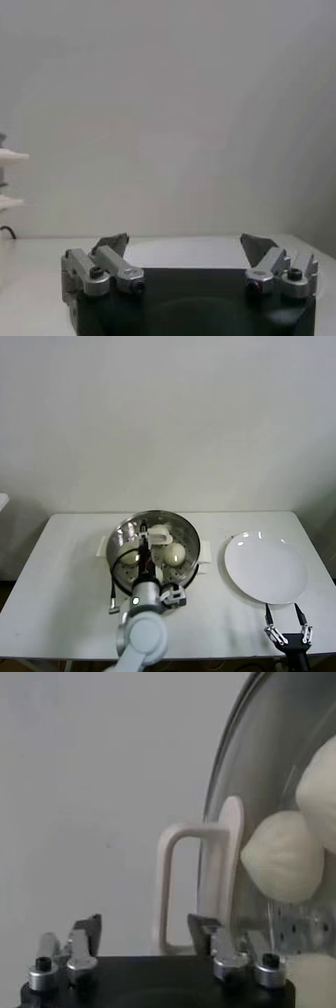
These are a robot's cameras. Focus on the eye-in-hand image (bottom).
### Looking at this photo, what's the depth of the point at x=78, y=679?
504 millimeters

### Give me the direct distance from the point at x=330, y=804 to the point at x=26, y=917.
491 millimeters

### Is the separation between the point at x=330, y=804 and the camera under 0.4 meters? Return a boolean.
true

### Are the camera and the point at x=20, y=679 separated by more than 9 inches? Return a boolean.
true

